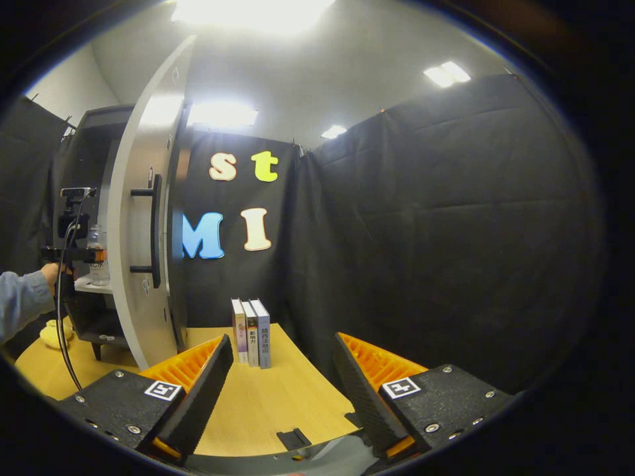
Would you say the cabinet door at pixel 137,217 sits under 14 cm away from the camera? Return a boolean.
False

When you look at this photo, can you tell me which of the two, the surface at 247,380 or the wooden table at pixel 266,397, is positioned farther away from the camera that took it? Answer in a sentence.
Between the surface at 247,380 and the wooden table at pixel 266,397, the one lying at greater depth is the surface at 247,380.

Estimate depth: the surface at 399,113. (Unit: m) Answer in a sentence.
The surface at 399,113 has a depth from the camera of 0.762 m.

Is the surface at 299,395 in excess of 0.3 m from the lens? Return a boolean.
True

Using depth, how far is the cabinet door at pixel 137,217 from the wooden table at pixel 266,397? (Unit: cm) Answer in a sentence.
Measured point to point, the cabinet door at pixel 137,217 and the wooden table at pixel 266,397 are 65.6 cm apart.

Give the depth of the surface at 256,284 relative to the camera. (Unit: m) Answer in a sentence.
From where the picture was taken, the surface at 256,284 is about 1.232 m away.

